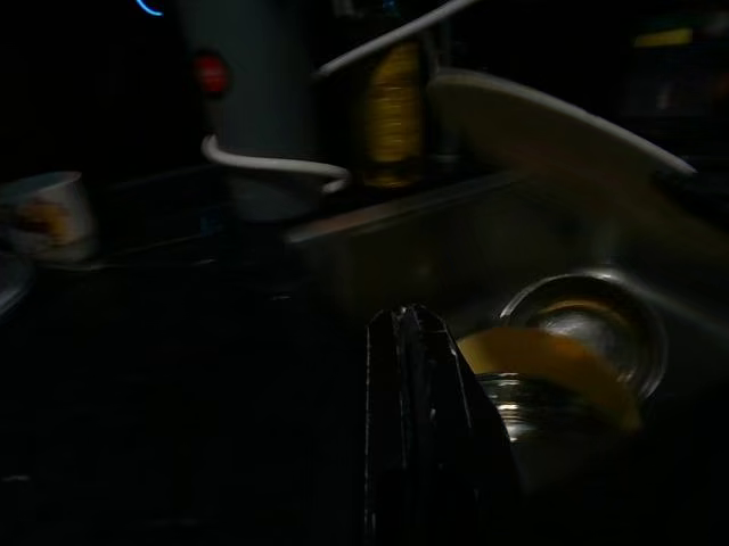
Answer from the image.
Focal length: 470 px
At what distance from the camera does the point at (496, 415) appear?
7.2 cm
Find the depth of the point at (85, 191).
50.1 cm
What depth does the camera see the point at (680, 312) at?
58.1 cm
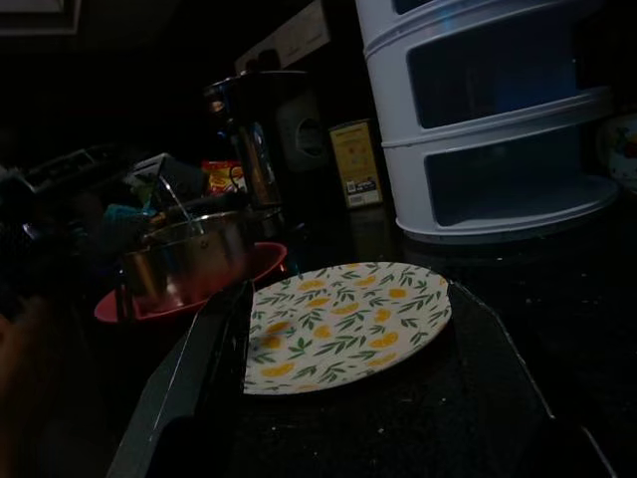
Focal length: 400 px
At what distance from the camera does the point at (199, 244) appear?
38.0 cm
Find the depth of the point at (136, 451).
6.0 cm
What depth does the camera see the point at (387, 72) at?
39.9 cm
